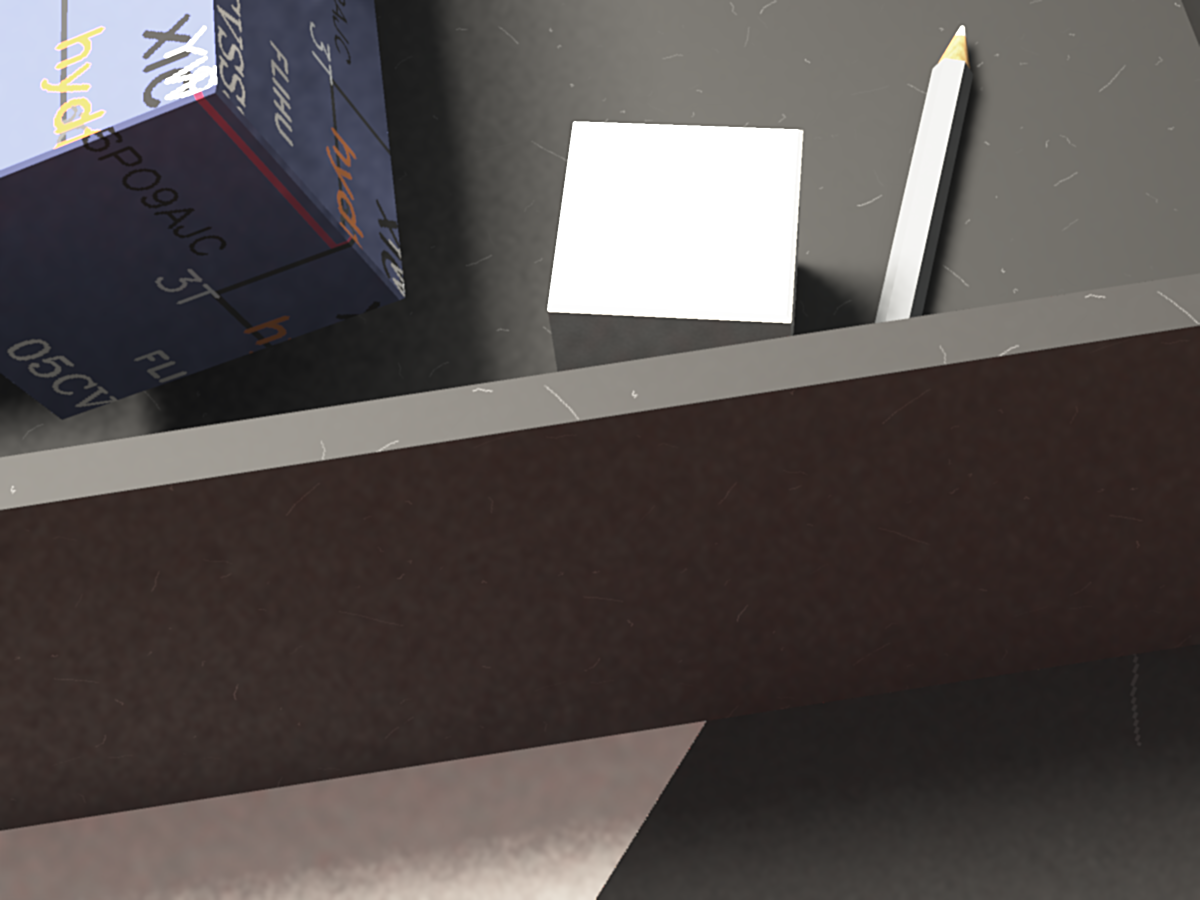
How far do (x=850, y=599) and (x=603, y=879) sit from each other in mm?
74

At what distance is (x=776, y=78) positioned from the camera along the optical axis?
45.1 cm

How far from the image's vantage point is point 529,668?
1.118ft

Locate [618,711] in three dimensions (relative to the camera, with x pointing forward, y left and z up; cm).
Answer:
(36.4, -0.4, -5.0)

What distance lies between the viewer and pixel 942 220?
427 millimetres

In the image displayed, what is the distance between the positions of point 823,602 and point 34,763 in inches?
5.76

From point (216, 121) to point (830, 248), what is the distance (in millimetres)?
159

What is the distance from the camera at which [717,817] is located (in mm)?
364

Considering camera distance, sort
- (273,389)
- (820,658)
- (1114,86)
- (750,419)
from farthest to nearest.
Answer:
(1114,86)
(273,389)
(820,658)
(750,419)

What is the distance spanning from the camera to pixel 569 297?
366 millimetres

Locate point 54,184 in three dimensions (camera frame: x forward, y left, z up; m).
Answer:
(0.324, 0.093, 0.045)

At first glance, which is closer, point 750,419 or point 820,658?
point 750,419

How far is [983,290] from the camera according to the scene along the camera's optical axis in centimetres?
41.7

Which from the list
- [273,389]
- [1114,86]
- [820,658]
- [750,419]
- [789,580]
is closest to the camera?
[750,419]

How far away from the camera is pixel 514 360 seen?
416mm

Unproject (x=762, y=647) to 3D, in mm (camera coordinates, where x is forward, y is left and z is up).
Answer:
(347, -30, -36)

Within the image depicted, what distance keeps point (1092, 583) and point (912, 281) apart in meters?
0.092

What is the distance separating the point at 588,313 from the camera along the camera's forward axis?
0.365 meters

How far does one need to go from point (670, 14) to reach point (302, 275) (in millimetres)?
150

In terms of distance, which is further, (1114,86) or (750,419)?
(1114,86)

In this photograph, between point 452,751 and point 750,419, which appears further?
point 452,751

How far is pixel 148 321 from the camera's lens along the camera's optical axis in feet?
1.182
